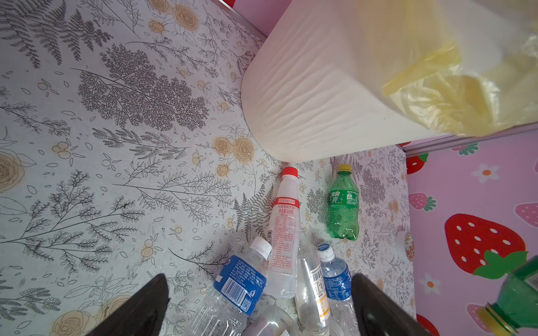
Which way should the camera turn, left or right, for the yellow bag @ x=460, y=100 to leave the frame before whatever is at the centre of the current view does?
left

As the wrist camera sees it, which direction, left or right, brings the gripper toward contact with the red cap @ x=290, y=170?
right

